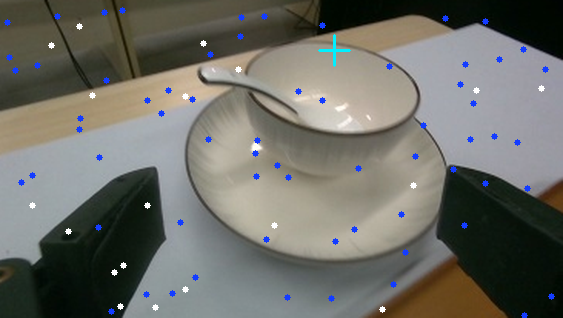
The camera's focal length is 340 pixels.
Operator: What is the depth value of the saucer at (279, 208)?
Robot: The camera is 225 millimeters from the saucer at (279, 208).
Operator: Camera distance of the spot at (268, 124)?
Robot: It's roughly 195 millimeters from the lens.
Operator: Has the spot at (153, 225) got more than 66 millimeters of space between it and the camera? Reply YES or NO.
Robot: YES
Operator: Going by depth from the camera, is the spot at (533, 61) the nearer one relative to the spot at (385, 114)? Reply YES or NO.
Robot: NO
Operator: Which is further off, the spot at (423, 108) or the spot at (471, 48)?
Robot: That would be the spot at (471, 48).
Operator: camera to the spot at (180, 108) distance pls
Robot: Depth: 303 millimeters.
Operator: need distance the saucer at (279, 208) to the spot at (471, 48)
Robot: Roughly 366 millimeters.
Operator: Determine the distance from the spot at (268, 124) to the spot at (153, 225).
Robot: They're about 118 millimeters apart.
